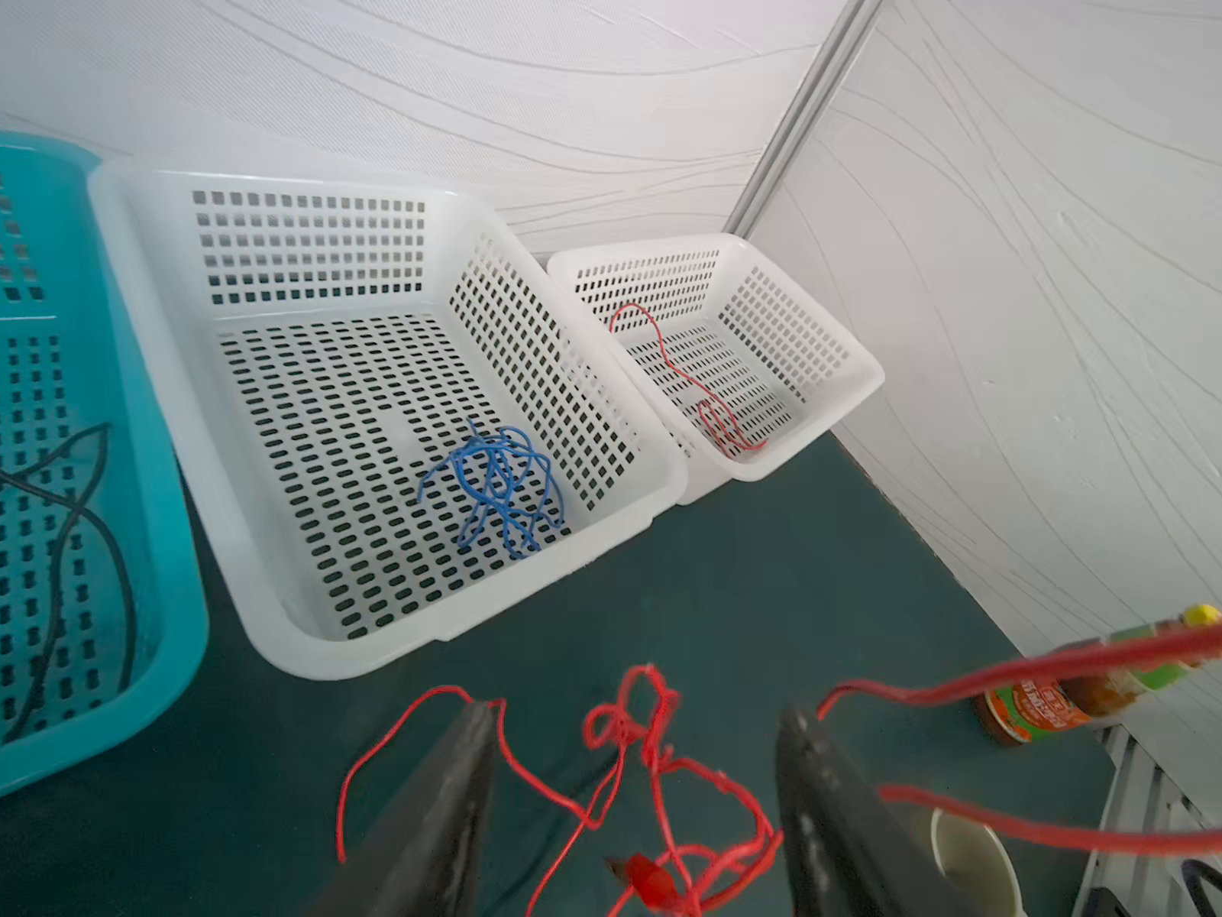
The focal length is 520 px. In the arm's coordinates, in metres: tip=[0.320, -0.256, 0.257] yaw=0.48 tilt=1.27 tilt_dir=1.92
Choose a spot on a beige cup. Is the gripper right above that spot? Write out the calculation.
Beige cup: at (964, 845)
Going straight down, the gripper lands at: (428, 896)
Error right in the image: about 0.343 m
Error up in the image: about 0.031 m
Image right, in the arm's axes = (cos(yaw), sin(yaw)) = (cos(0.48), sin(0.48)) = (0.887, 0.462)
Image up, in the arm's axes = (-sin(yaw), cos(yaw)) = (-0.462, 0.887)
Move = error right * image right + error up * image up = 0.343 * (0.887, 0.462) + 0.031 * (-0.462, 0.887) = (0.290, 0.186) m
Target = tip + move = (0.320, -0.256) + (0.290, 0.186) = (0.610, -0.070) m
Length of the move = sqrt(0.290^2 + 0.186^2) = 0.345 m
Lined up (within 0.02 m)? 0.345 >= 0.02, so no
